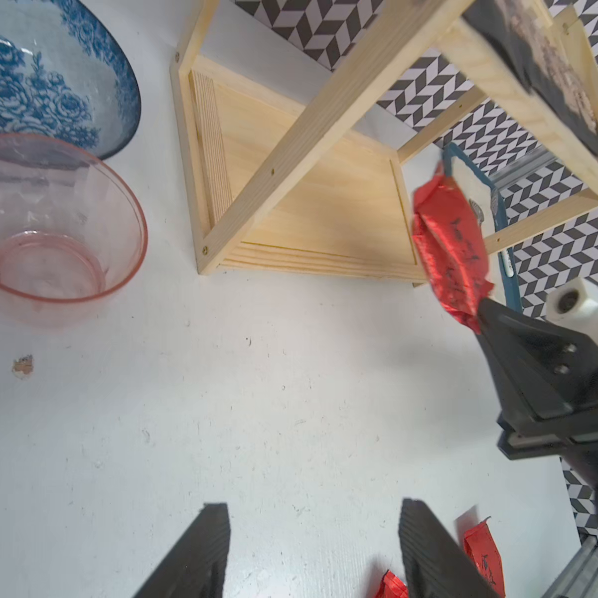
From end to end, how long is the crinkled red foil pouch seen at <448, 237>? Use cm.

about 9.2 cm

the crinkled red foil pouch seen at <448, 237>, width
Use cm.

about 4.2 cm

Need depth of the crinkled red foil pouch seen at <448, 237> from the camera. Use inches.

about 8.0 in

